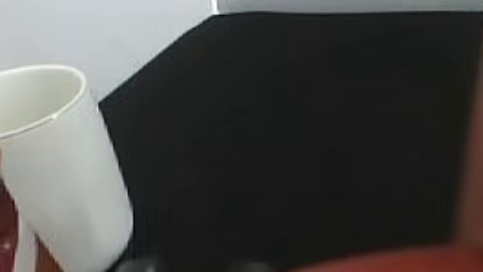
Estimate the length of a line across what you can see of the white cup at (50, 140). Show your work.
Physical size ≈ 11.4 cm
Edge pixels: (21, 68), (103, 271)
Size in pixels = √((103 - 21)² + (271 - 68)²) = 219 px
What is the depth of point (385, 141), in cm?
48.1
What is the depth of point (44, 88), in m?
0.455
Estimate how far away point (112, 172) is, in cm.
43.2
